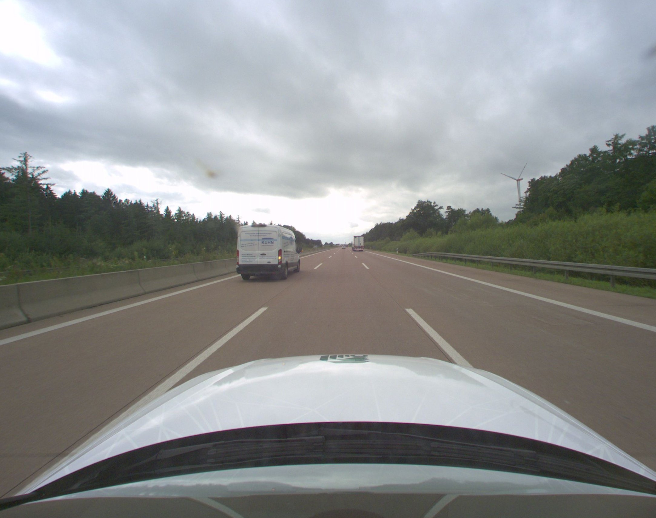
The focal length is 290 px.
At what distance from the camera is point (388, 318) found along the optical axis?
617 cm

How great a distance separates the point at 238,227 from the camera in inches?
412

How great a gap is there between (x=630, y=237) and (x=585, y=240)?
2.88 m

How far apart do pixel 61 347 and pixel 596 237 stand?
20.6 metres

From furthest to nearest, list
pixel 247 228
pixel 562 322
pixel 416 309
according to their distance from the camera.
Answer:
pixel 247 228 → pixel 416 309 → pixel 562 322

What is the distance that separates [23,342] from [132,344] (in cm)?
194

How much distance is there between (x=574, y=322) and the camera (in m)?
5.53

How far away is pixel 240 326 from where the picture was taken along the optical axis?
599 centimetres

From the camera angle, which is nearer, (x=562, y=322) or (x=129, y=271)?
(x=562, y=322)

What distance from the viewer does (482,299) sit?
8026 millimetres

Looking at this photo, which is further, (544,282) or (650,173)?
(650,173)

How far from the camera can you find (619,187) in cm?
6497

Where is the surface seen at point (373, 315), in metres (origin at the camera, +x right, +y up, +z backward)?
(1.01, -1.21, -6.50)

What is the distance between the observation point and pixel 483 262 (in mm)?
21757

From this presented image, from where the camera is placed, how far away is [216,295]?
31.8ft

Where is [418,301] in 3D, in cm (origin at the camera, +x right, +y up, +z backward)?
(244, -112, -789)

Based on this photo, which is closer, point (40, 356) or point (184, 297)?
point (40, 356)

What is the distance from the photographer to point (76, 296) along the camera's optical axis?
768cm

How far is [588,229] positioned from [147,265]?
828 inches

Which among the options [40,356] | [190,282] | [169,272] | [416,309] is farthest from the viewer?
[190,282]

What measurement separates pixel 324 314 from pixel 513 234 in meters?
22.2

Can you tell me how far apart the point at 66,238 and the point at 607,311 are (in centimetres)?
6566

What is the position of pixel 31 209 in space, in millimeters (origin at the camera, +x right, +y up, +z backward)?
(-69923, 11796, -71933)
